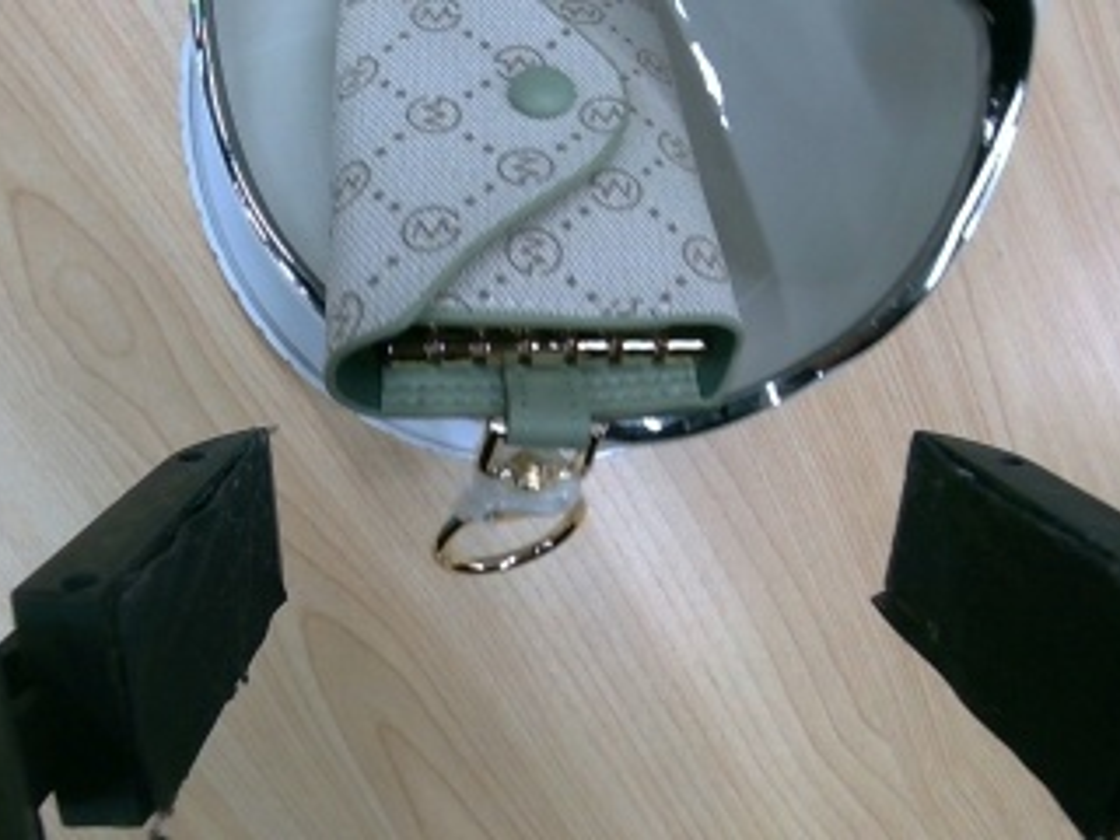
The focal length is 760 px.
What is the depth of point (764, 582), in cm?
23.3
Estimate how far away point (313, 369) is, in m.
0.18
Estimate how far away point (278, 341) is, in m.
0.18
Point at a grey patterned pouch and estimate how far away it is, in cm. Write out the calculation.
Location: (530, 292)
Opposite edges: (334, 224), (712, 224)
Span in the image = 712 - 334 = 378 px
Physical span ≈ 5.8 cm
Depth = focal length * physical span / span in the image = 760 * 5.8 / 378 = 11.7 cm
